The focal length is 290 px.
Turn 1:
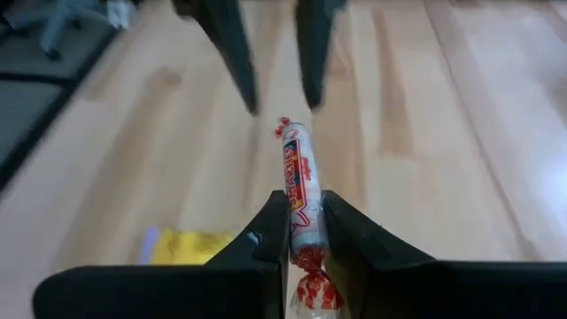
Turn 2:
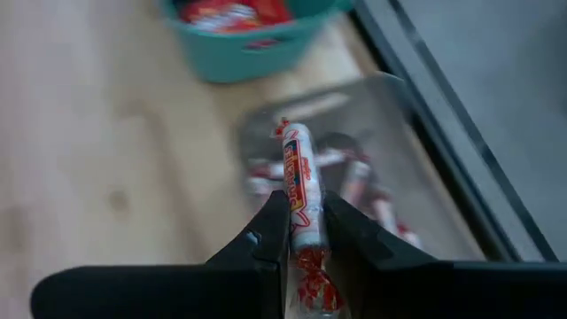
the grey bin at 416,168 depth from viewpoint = 28.0 centimeters.
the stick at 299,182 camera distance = 10.4 centimeters.
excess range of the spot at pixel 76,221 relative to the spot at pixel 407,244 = 14.0 centimeters.
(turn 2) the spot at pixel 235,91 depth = 27.1 centimeters.
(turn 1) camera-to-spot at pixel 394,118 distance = 26.0 centimeters.
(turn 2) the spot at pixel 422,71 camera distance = 32.5 centimeters.
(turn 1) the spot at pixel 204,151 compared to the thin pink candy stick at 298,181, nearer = The thin pink candy stick at 298,181.
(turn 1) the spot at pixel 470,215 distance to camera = 20.4 centimeters.
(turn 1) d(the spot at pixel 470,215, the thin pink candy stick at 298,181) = 16.7 centimeters.
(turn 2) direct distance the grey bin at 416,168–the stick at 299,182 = 21.6 centimeters.
